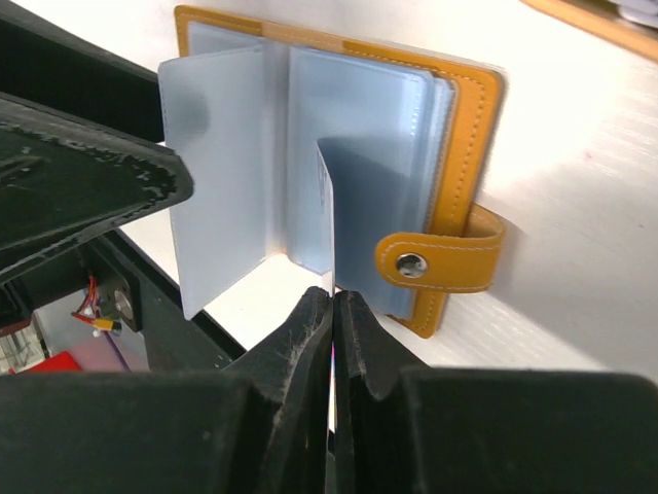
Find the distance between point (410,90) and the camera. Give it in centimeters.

About 13.7 centimeters

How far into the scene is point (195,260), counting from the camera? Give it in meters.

About 0.176 meters

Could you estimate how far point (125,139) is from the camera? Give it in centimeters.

About 11.4 centimeters

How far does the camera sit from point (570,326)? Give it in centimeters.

About 14.0 centimeters

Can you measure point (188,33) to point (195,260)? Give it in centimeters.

About 11.1 centimeters

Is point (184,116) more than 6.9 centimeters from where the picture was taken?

Yes

